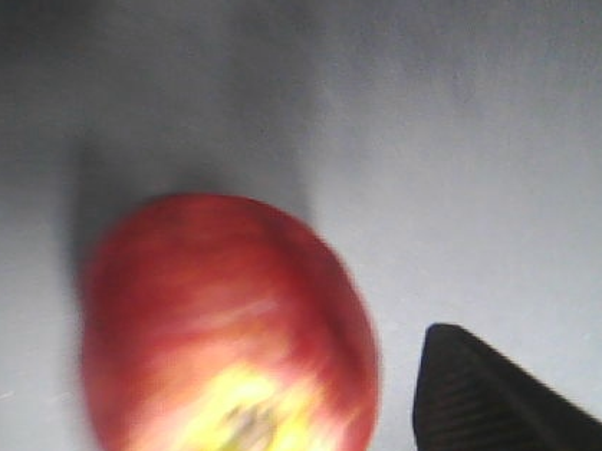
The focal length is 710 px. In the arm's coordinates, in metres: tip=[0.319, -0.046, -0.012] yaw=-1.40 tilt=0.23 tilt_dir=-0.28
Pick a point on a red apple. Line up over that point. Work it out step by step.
Red apple: pixel (230, 355)
Where the gripper would land: (189, 333)
Error right in the picture ≈ 0.008 m
Error up in the picture ≈ -0.003 m
Picture right, in the arm's axes = (cos(yaw), sin(yaw)) = (cos(-1.40), sin(-1.40)) = (0.170, -0.985)
Picture up, in the arm's axes = (-sin(yaw), cos(yaw)) = (0.985, 0.170)
Move = error right * picture right + error up * picture up = 0.008 * (0.170, -0.985) + (-0.003) * (0.985, 0.170) = (-0.002, -0.008) m
New position = tip + move = (0.319, -0.046) + (-0.002, -0.008) = (0.317, -0.054) m
Length of the move = sqrt((-0.002)^2 + (-0.008)^2) = 0.008 m
Lined up to begin with (within 0.02 m)? 0.008 < 0.02, so yes
